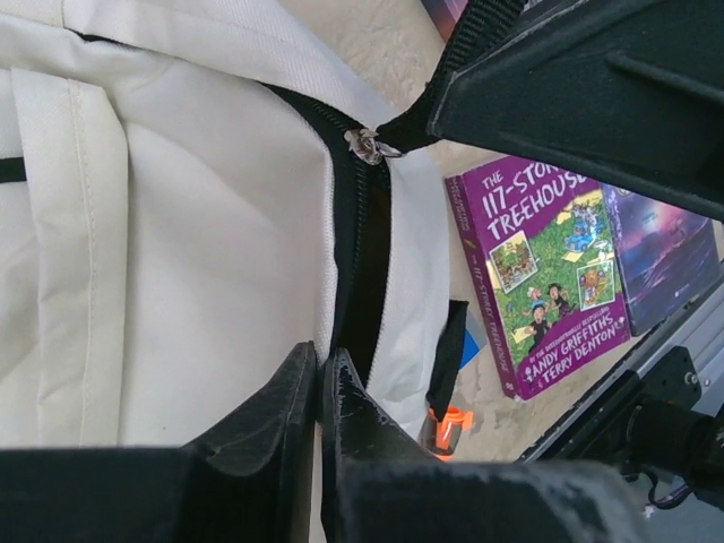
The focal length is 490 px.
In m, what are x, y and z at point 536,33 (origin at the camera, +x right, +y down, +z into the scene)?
(0.034, -0.046, 0.095)

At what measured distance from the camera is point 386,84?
36.0 centimetres

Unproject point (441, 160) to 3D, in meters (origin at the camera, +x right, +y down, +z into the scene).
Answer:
(0.062, -0.087, 0.386)

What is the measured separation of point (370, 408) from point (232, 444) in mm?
28

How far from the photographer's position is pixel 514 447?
439mm

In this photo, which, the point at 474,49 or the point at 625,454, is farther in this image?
the point at 625,454

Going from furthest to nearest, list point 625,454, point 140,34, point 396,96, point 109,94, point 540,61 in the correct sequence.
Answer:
point 625,454, point 396,96, point 109,94, point 140,34, point 540,61

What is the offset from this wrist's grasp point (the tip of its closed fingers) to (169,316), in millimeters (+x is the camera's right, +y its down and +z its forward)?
(-97, 0, 123)

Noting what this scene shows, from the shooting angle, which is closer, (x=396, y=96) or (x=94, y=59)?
(x=94, y=59)

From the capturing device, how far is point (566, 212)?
41.3cm

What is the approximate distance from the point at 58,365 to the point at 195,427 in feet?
0.26

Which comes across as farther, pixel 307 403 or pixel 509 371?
pixel 509 371

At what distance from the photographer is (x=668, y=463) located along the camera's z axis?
450 millimetres

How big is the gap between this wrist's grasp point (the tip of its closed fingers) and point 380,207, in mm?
55

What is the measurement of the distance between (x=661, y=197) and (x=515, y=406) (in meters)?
0.36

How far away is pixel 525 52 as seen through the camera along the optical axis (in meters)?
0.09

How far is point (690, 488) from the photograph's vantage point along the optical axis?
1.379 feet

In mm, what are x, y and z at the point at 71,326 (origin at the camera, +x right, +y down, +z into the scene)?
(-155, 29, 254)

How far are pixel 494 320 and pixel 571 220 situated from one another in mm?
110

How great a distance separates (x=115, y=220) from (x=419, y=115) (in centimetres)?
19.9

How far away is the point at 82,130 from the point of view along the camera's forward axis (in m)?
0.23

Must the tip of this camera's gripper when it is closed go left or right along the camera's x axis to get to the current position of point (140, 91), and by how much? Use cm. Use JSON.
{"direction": "left", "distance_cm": 9.4}

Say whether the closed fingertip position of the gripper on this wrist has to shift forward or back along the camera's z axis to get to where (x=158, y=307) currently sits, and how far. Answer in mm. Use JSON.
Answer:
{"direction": "forward", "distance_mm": 122}

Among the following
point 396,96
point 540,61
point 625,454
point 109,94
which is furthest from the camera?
point 625,454

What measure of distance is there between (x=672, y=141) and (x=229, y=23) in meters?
0.15

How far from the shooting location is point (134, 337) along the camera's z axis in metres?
0.27

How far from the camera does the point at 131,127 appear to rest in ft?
0.80
